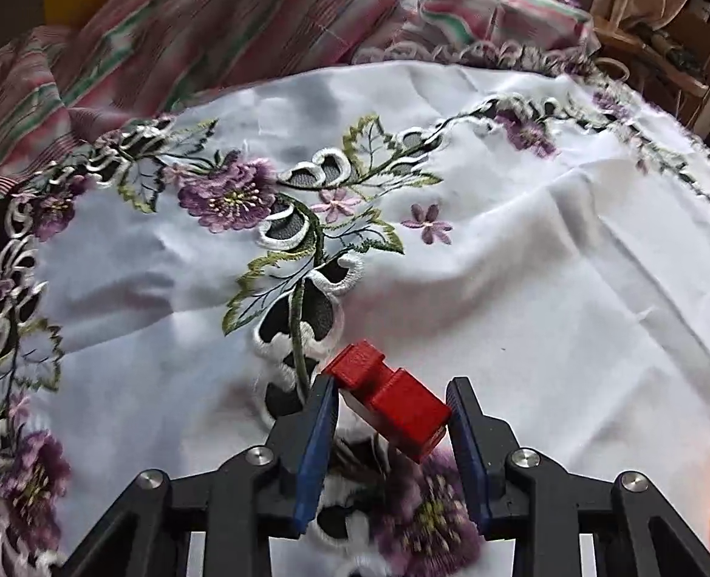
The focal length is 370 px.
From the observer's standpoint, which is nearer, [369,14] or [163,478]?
[163,478]

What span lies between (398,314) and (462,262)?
44 millimetres

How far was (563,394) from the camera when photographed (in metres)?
0.152

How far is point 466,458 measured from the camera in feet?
0.280

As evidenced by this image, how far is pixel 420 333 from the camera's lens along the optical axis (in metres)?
0.168

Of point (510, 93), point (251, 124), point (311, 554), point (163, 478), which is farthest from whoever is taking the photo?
point (510, 93)

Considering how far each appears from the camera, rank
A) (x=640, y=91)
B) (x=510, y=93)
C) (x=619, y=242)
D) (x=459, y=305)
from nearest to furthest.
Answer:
(x=459, y=305) < (x=619, y=242) < (x=510, y=93) < (x=640, y=91)

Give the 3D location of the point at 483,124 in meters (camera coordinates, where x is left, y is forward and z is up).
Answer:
(-0.098, 0.260, 0.129)

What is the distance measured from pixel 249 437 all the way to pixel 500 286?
142 millimetres

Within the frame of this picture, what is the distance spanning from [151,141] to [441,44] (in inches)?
11.89

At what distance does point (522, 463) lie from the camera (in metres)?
0.073

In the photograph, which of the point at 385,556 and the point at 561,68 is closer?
the point at 385,556

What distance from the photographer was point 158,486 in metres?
0.069

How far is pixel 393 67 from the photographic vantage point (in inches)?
11.43

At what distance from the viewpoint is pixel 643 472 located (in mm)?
125

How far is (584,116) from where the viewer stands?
1.002 ft

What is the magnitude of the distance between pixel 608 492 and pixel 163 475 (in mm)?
105

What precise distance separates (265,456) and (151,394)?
89 millimetres

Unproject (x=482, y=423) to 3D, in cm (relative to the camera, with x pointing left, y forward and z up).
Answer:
(-3.4, 9.2, -3.7)

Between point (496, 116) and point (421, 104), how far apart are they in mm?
63

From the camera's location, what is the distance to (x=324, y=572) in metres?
0.108

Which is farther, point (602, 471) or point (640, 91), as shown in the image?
point (640, 91)

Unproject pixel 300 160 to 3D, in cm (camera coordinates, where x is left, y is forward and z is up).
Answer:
(3.6, 22.9, 8.2)
